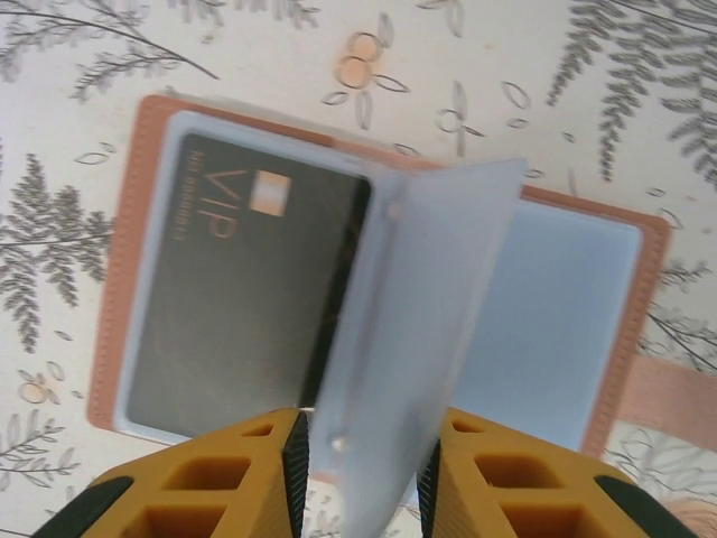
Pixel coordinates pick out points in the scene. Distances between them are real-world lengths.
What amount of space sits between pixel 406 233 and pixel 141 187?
79 mm

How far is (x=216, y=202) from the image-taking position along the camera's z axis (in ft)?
0.40

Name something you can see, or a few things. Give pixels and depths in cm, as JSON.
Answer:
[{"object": "tan card holder", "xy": [112, 280], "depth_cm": 13.4}, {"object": "black VIP credit card", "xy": [242, 303], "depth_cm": 12.6}]

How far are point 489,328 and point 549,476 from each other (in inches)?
2.74

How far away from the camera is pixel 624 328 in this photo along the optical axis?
0.14m

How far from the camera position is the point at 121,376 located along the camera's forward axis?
0.13 metres

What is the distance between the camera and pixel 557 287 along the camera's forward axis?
133mm

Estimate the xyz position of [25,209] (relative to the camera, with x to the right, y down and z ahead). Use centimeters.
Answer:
(-10.4, -1.8, 13.6)

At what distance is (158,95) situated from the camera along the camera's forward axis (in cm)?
13.1

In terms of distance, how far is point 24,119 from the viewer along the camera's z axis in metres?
0.13

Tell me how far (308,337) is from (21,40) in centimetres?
12.3

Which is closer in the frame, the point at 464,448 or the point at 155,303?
the point at 464,448

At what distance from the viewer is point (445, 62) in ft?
0.42

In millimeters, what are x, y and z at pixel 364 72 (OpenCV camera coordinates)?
(1, -58, 130)

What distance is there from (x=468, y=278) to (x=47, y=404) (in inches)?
5.57

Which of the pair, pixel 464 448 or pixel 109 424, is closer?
pixel 464 448

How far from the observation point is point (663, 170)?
0.429 ft
